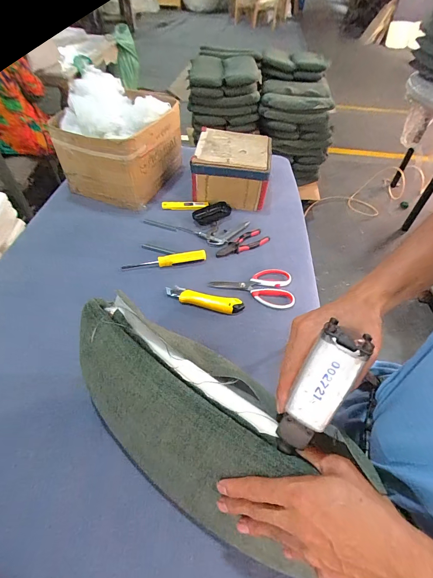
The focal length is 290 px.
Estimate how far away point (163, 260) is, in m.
0.680
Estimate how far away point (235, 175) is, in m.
0.821
